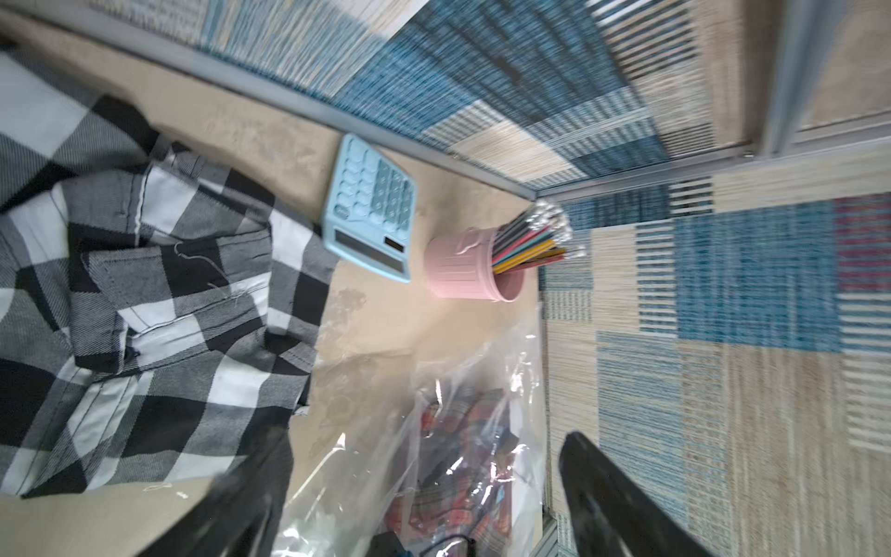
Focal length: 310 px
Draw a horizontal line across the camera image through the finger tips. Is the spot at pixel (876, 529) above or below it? below
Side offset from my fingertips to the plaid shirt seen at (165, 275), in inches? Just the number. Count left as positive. +7.5
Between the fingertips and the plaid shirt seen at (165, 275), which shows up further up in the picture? the plaid shirt seen at (165, 275)
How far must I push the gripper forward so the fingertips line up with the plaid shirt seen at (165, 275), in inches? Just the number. 5.2
